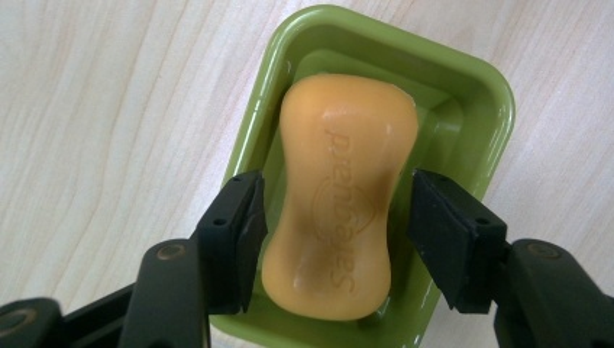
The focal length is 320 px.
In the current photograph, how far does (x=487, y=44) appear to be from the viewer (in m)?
0.142

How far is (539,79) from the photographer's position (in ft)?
0.470

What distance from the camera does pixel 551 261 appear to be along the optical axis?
63 millimetres

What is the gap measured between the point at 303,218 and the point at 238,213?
23mm

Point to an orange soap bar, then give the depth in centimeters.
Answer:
(348, 123), 8.4 centimeters

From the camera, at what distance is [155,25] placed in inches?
5.59

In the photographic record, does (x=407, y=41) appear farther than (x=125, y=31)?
No

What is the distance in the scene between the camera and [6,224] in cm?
15.3

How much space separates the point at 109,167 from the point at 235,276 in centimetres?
11.4

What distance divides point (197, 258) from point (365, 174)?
48 mm

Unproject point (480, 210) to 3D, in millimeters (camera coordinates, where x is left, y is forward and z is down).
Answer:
(-41, 75, 9)

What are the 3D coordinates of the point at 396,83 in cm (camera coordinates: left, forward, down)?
(-3.7, 13.1, -3.8)

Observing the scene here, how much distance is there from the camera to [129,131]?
0.485 feet

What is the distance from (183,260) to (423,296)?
0.095m

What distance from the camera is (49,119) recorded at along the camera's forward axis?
14.7 cm

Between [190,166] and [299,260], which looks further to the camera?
[190,166]

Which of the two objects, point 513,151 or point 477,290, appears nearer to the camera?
point 477,290

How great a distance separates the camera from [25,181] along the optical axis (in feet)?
0.494

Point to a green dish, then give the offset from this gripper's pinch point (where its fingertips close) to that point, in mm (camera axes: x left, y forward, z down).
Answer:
(478,109), offset (-56, 6, -32)
